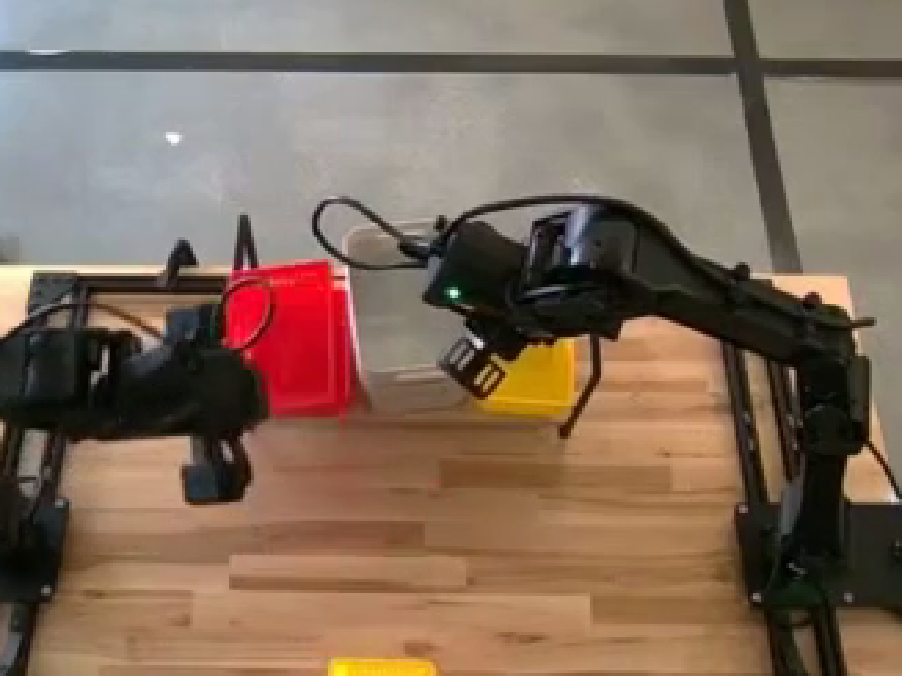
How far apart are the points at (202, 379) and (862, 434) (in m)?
0.520
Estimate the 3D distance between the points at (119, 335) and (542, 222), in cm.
34.3
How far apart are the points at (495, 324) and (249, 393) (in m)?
0.225
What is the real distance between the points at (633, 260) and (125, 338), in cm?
39.4
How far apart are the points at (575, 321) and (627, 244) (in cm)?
7.8
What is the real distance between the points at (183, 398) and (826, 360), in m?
0.479
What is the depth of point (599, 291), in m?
0.601
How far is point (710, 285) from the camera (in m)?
0.624
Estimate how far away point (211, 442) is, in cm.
82.3
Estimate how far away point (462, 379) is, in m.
0.772
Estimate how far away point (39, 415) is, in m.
0.659
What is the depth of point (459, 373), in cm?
77.1
